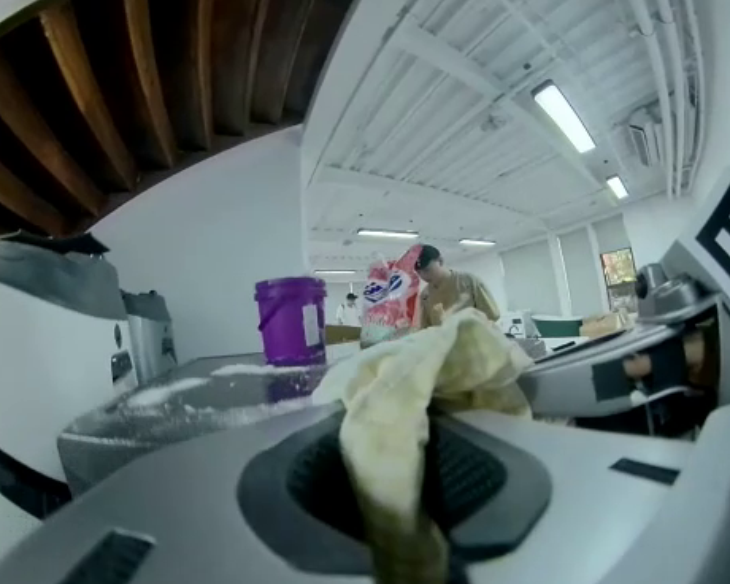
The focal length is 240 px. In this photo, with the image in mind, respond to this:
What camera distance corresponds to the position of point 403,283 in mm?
532

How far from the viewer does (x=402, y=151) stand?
7.162 feet

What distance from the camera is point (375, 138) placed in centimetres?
197.6

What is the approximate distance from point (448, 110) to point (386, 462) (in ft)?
7.61

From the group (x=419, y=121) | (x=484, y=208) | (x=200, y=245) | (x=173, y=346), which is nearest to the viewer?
(x=173, y=346)

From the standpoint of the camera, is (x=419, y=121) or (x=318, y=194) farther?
(x=318, y=194)

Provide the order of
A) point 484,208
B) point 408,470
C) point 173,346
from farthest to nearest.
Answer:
point 484,208 > point 173,346 > point 408,470

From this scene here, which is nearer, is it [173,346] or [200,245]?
[173,346]

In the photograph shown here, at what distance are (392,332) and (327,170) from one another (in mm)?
2332

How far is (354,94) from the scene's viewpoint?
1.25 m

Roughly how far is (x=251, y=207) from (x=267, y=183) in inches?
8.47

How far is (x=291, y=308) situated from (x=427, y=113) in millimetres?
2063

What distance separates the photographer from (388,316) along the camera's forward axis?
520 mm

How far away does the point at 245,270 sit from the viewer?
1.39 m

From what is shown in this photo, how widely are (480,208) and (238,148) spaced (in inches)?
136.53

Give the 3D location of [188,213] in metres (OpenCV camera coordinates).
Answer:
(-1.080, -0.462, 1.234)

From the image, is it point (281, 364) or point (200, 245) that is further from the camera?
point (200, 245)

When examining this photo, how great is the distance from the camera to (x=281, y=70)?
1035 millimetres

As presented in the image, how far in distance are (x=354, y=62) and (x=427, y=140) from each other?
121.8 centimetres

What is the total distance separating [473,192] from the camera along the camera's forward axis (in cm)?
306.8

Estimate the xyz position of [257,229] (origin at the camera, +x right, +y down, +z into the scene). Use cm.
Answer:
(-69.6, -39.9, 145.0)

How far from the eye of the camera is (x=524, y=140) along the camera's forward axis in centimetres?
191.6

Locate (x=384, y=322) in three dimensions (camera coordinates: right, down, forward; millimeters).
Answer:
(43, 69, 521)
